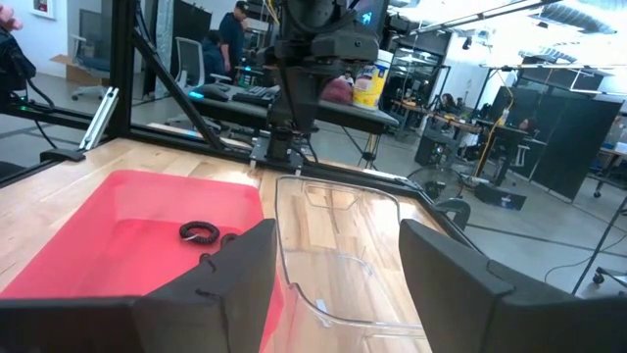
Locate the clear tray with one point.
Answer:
(338, 250)

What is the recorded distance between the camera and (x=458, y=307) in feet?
0.24

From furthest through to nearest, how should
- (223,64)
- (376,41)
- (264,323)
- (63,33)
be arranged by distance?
(63,33) > (223,64) > (376,41) > (264,323)

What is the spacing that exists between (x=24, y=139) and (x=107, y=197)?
2.88 meters

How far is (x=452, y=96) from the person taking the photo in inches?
191.37

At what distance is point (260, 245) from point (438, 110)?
5269 mm

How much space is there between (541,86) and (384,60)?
4.74 m

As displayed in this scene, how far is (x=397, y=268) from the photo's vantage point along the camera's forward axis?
18.75 inches

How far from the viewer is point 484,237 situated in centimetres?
295.8

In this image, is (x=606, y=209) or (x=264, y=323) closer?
(x=264, y=323)

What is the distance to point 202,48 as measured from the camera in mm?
3495

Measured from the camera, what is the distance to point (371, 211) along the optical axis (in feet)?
2.17

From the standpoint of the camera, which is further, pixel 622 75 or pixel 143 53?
pixel 622 75

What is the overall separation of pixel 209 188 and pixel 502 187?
15.624 ft

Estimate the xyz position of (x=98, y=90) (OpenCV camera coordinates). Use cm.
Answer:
(-283.3, -118.6, 421.7)

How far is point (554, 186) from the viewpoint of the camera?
4.66 meters

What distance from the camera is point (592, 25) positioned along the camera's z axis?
4.18m

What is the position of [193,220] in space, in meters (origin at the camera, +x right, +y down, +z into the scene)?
(-0.165, 0.058, 0.449)
